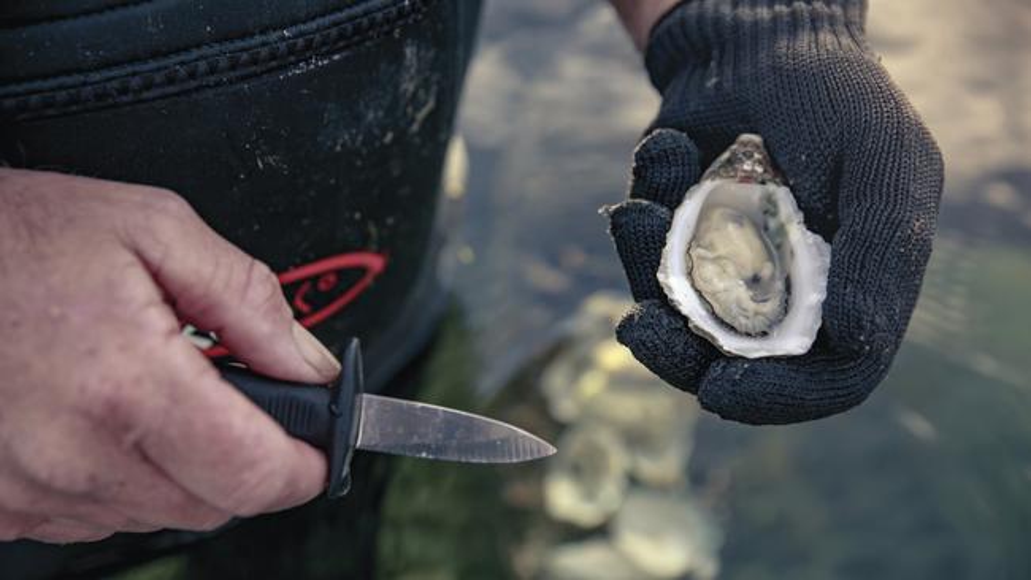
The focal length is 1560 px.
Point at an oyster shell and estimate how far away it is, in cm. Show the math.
Position in the image: (746, 259)
Edges: (724, 154), (766, 355)
Size in the image = sqrt((766 - 724)^2 + (355 - 154)^2) = 205 px
Physical size: about 7.7 cm
Distance = focal length * physical size / size in the image = 1560 * 7.7 / 205 = 58.6 cm
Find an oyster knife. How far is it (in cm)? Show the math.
Position in the image: (381, 422)
Edges: (222, 374), (549, 454)
Size in the image = sqrt((549 - 222)^2 + (454 - 374)^2) = 337 px
Physical size: about 11.3 cm
Distance = focal length * physical size / size in the image = 1560 * 11.3 / 337 = 52.3 cm
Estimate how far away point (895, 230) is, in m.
0.534
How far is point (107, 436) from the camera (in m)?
0.462
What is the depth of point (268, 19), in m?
0.532
